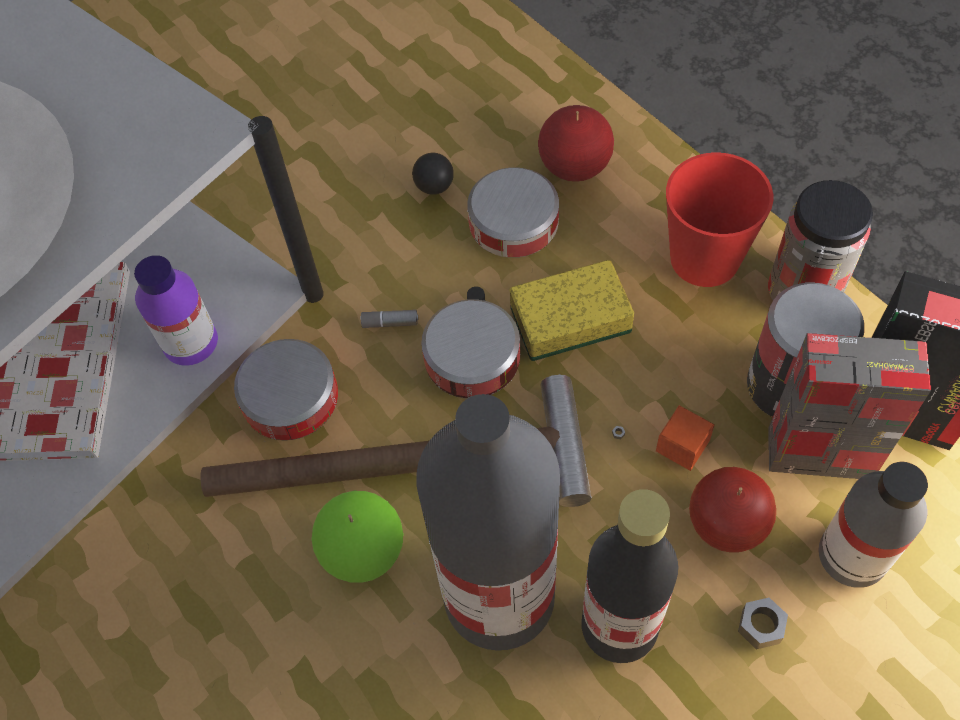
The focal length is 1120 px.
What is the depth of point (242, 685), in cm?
86.2
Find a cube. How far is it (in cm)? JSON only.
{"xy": [684, 437], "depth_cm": 91.2}
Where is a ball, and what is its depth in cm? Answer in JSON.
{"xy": [432, 173], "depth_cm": 105.6}
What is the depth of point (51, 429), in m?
0.948
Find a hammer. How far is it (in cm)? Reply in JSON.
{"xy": [407, 458], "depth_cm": 92.4}
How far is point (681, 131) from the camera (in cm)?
198.8
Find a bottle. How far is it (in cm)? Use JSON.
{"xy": [492, 522], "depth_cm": 65.5}
